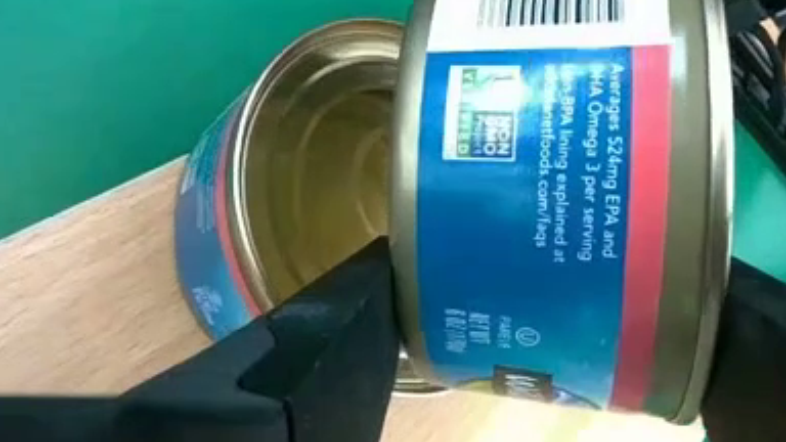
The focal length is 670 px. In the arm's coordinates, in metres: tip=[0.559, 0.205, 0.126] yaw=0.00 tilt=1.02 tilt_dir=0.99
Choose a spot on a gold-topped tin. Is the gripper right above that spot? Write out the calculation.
Gold-topped tin: pixel (306, 193)
Where the gripper would land: (235, 355)
Error right in the picture ≈ -0.028 m (measured parallel to the ground, though from here the point appears right of the landing spot)
Error up in the picture ≈ 0.016 m
Picture right, in the arm's axes = (cos(yaw), sin(yaw)) = (cos(0.00), sin(0.00)) = (1.000, 0.000)
Picture up, in the arm's axes = (-sin(yaw), cos(yaw)) = (0.000, 1.000)
Move = error right * picture right + error up * picture up = -0.028 * (1.000, 0.000) + 0.016 * (0.000, 1.000) = (-0.028, 0.016) m
New position = tip + move = (0.559, 0.205) + (-0.028, 0.016) = (0.531, 0.221) m
Distance to move = sqrt((-0.028)^2 + 0.016^2) = 0.032 m
Lined up (within 0.02 m)? 0.032 >= 0.02, so no
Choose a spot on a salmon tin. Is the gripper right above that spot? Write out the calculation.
Salmon tin: pixel (563, 185)
Where the gripper would land: (235, 355)
Error right in the picture ≈ -0.021 m (measured parallel to the ground, though from here the point appears right of the landing spot)
Error up in the picture ≈ 0.001 m
Picture right, in the arm's axes = (cos(yaw), sin(yaw)) = (cos(0.00), sin(0.00)) = (1.000, 0.000)
Picture up, in the arm's axes = (-sin(yaw), cos(yaw)) = (0.000, 1.000)
Move = error right * picture right + error up * picture up = -0.021 * (1.000, 0.000) + 0.001 * (0.000, 1.000) = (-0.021, 0.001) m
New position = tip + move = (0.559, 0.205) + (-0.021, 0.001) = (0.538, 0.206) m
Distance to move = sqrt((-0.021)^2 + 0.001^2) = 0.021 m
Lined up (within 0.02 m)? 0.021 >= 0.02, so no
